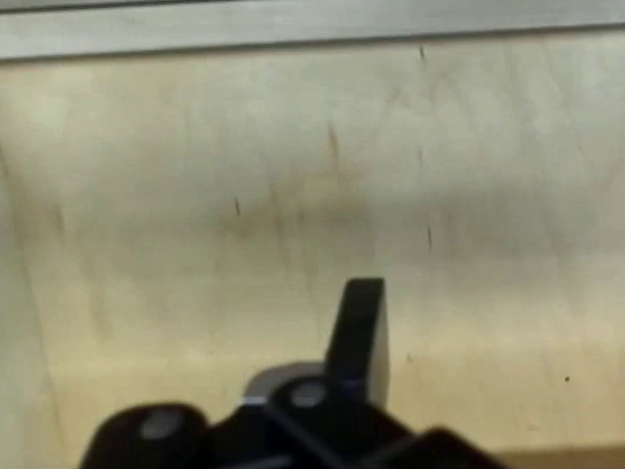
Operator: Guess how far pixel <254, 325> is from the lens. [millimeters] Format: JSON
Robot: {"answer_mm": 349}
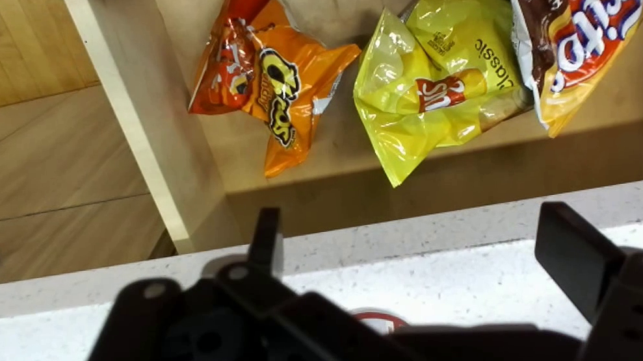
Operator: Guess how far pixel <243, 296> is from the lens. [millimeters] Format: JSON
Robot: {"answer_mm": 103}
